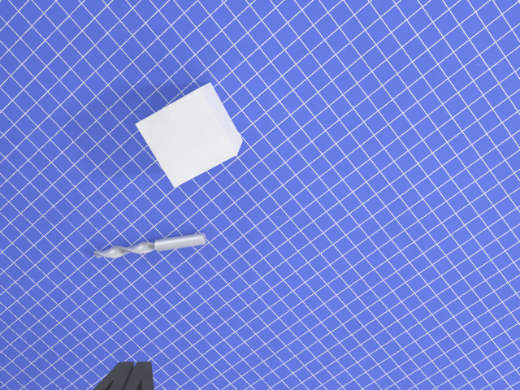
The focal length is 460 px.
Estimate the distance from the fingertips to the cube at pixel (x=191, y=135). [cm] Number only.
17.1
At what distance from the camera does the drill bit at pixel (x=155, y=245) appear? [cm] Number only.
31.4
Lateral offset, tool tip to the spot at pixel (x=238, y=335)? [cm] Number only. Use signs: + is right.
1.7
In image terms, is the spot at pixel (x=392, y=326) left of the end effector? Return a boolean.
false
If the gripper moves 10 centimetres in the direction it points, is it still short of the spot at pixel (x=392, y=326), or not? Return a boolean.
true
